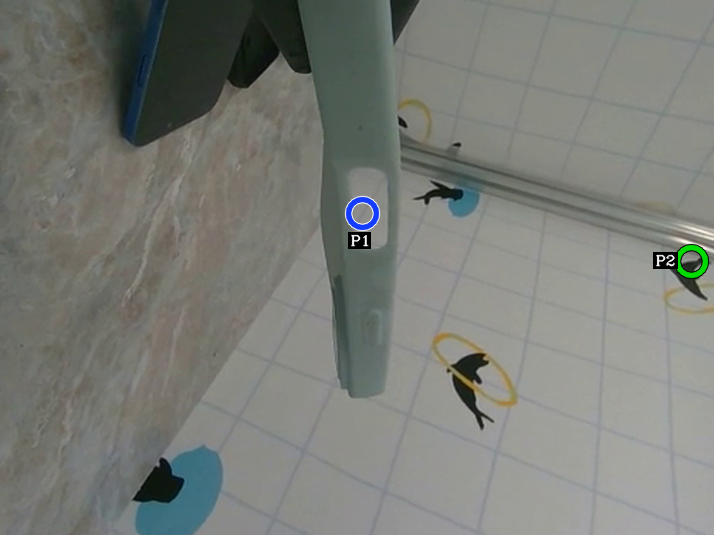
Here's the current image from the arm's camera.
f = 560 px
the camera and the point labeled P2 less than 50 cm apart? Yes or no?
No.
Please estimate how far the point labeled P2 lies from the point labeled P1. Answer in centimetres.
81.1 cm.
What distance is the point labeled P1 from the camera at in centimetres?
9.3 cm.
